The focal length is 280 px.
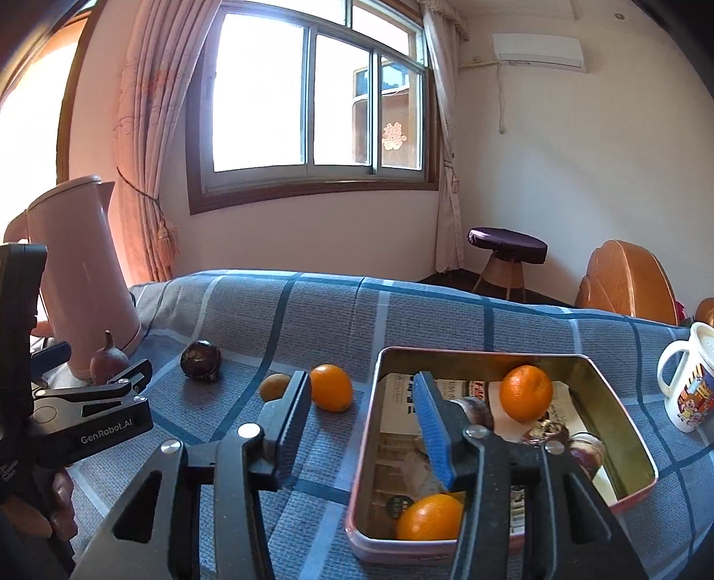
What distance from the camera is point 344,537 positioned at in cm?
11.7

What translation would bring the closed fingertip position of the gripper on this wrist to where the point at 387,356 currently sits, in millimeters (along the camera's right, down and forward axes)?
(21, 3, 85)

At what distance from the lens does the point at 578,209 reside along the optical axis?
1580 millimetres

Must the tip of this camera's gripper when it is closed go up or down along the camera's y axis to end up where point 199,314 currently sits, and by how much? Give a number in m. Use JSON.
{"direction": "up", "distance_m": 0.028}

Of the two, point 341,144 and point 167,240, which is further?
point 341,144

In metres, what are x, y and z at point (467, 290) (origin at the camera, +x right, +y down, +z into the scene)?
(0.882, -0.140, 2.139)

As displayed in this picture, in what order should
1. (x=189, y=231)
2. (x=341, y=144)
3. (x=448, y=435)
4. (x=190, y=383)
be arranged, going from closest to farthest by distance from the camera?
(x=448, y=435)
(x=190, y=383)
(x=189, y=231)
(x=341, y=144)

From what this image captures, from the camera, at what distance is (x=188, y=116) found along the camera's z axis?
68.5 cm

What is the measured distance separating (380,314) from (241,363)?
14.9cm

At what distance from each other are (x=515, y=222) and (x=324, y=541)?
248.5 cm

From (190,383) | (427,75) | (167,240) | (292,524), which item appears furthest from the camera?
(427,75)

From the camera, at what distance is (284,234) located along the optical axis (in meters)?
1.222

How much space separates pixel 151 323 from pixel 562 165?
2559 millimetres

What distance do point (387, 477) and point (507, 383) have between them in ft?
0.393

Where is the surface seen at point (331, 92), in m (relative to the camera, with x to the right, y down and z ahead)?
(-0.162, -1.217, 1.196)

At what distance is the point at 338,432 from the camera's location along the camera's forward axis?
0.191 metres

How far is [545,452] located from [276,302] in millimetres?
271

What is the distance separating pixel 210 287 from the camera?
11.96 inches

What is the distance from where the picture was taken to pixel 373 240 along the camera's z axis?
5.546ft

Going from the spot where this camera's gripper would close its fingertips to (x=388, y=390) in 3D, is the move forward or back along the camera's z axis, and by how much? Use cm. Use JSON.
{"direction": "forward", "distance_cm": 9.2}

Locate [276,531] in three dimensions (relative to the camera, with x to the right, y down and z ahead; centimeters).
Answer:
(-4.9, 13.3, 11.7)

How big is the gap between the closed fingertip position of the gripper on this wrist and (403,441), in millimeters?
87

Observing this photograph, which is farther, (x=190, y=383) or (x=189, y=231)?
(x=189, y=231)

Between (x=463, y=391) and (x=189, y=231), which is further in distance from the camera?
(x=189, y=231)

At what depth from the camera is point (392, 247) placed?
6.084ft

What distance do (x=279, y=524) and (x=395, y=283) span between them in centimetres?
24.2

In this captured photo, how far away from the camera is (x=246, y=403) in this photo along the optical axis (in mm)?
213
